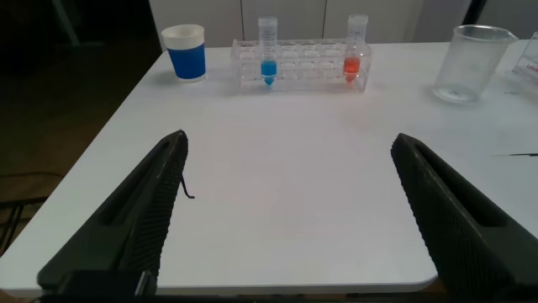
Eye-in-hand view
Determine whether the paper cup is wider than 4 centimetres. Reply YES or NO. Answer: YES
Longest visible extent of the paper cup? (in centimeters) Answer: About 10.7 centimetres, I think.
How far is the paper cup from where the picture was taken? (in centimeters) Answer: Looks like 51.6 centimetres.
